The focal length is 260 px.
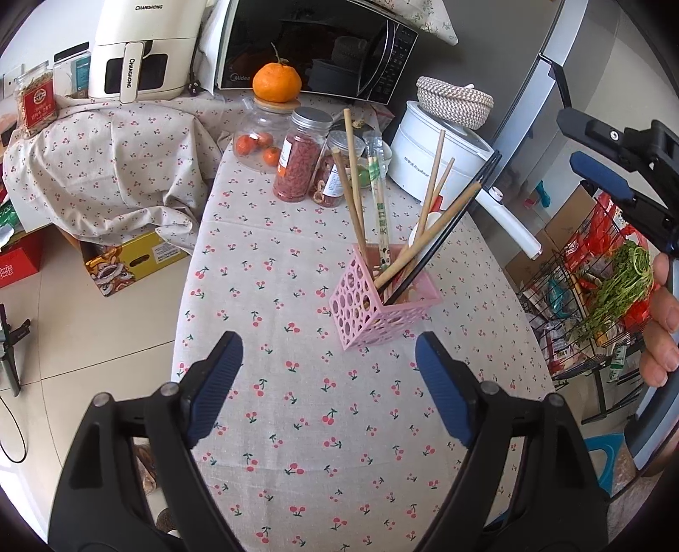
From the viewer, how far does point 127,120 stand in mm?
318

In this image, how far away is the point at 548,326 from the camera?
445mm

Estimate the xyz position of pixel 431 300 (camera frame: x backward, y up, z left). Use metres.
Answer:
(-0.232, -0.032, -0.098)

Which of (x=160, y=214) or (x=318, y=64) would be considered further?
(x=160, y=214)

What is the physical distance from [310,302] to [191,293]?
0.141 metres

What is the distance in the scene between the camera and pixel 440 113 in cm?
42.6

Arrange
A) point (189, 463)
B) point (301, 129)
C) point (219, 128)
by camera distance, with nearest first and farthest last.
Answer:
point (189, 463), point (301, 129), point (219, 128)

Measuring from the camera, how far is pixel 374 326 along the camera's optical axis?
0.248 metres

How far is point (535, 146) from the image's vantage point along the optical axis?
0.574 meters

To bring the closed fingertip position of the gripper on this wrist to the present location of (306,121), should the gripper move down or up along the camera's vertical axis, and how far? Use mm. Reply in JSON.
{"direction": "up", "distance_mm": 226}

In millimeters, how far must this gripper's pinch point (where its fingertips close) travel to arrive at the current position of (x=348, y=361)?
163

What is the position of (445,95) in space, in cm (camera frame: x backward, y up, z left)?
(-39.1, 33.6, -23.0)

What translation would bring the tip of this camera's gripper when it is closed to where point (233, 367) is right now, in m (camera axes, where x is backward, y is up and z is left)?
(0.032, -0.007, 0.039)

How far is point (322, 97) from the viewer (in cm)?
55.6

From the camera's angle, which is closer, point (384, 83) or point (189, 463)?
point (189, 463)

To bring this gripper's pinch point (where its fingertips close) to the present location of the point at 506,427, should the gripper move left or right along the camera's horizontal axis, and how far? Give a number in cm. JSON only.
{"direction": "right", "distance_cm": 5.2}

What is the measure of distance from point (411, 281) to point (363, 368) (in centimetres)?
11.2

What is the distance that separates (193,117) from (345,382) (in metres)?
0.513

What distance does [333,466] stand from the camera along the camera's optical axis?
0.196 metres

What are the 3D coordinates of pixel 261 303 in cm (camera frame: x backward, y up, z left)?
(-29.0, -4.1, 7.6)

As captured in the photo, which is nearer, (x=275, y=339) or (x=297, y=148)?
(x=275, y=339)

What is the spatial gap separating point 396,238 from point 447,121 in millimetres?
294

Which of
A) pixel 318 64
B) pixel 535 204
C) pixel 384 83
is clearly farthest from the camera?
pixel 535 204

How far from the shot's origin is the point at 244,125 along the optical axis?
0.395 meters

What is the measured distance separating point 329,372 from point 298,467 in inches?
4.26

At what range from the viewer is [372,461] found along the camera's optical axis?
8.14 inches

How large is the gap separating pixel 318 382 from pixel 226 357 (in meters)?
0.180
